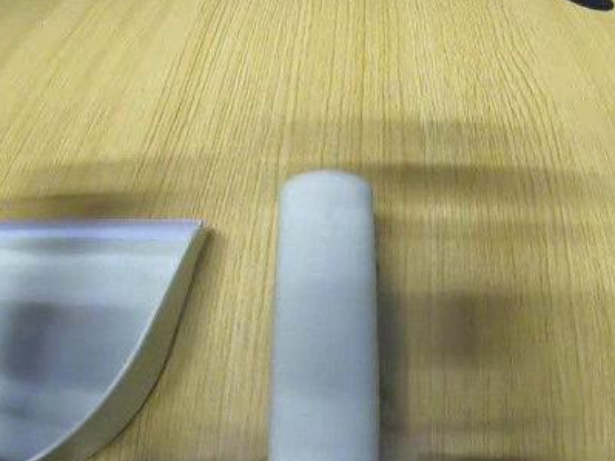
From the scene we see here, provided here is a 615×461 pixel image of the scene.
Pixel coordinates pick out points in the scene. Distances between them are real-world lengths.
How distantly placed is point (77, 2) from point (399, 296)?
40.4 cm

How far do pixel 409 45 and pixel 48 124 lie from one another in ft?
0.73

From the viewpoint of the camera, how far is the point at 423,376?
0.583ft

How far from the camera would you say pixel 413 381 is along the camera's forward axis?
177 mm

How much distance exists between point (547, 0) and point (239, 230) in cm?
31.5

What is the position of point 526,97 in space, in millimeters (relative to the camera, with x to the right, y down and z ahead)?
(120, -89, 259)

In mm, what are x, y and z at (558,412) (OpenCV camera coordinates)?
(97, 73, 165)

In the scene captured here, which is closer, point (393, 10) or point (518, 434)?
point (518, 434)

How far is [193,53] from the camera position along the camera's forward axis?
0.991 feet

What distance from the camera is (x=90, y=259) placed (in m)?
0.22

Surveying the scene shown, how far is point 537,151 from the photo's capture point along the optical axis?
0.24 m

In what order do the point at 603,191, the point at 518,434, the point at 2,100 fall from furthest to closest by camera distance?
the point at 2,100 → the point at 603,191 → the point at 518,434

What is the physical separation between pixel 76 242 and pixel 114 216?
2.3cm

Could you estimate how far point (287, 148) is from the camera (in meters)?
0.24

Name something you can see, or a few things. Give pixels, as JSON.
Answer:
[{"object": "broom", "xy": [322, 380]}]

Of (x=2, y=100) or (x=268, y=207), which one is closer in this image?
(x=268, y=207)

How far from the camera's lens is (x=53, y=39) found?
13.63 inches

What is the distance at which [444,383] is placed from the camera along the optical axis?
176mm
